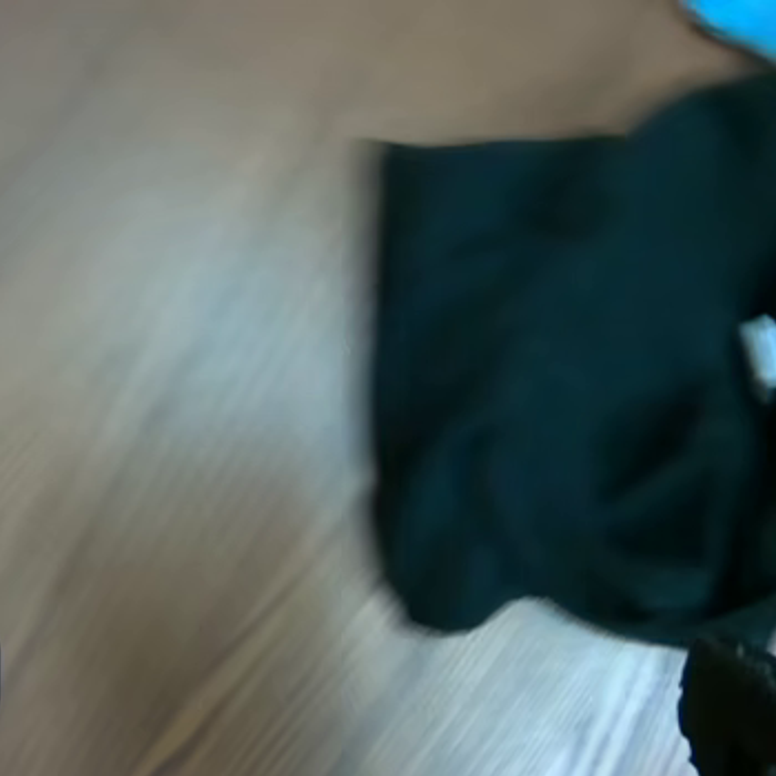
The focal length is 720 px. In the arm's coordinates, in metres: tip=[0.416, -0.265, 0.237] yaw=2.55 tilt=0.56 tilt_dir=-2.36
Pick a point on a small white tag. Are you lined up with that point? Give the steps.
Small white tag: at (763, 335)
Going straight down, the gripper lands at: (277, 517)
Offset right in the picture ≈ 0.219 m
Offset up in the picture ≈ 0.085 m
Picture right, in the arm's axes = (cos(yaw), sin(yaw)) = (cos(2.55), sin(2.55)) = (-0.830, 0.558)
Picture up, in the arm's axes = (-sin(yaw), cos(yaw)) = (-0.558, -0.830)
Move = offset right * picture right + offset up * picture up = 0.219 * (-0.830, 0.558) + 0.085 * (-0.558, -0.830) = (-0.229, 0.052) m
Goal = tip + move = (0.416, -0.265) + (-0.229, 0.052) = (0.187, -0.213) m
Length of the move = sqrt((-0.229)^2 + 0.052^2) = 0.235 m
Lined up (within 0.02 m)? 0.235 >= 0.02, so no
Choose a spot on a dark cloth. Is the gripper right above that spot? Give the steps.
Dark cloth: at (599, 484)
Going straight down, the gripper lands at: (277, 517)
Offset right in the picture ≈ 0.142 m
Offset up in the picture ≈ 0.017 m
Picture right, in the arm's axes = (cos(yaw), sin(yaw)) = (cos(2.55), sin(2.55)) = (-0.830, 0.558)
Picture up, in the arm's axes = (-sin(yaw), cos(yaw)) = (-0.558, -0.830)
Move = offset right * picture right + offset up * picture up = 0.142 * (-0.830, 0.558) + 0.017 * (-0.558, -0.830) = (-0.127, 0.065) m
Goal = tip + move = (0.416, -0.265) + (-0.127, 0.065) = (0.289, -0.200) m
Length of the move = sqrt((-0.127)^2 + 0.065^2) = 0.143 m
Lined up (within 0.02 m)? 0.143 >= 0.02, so no
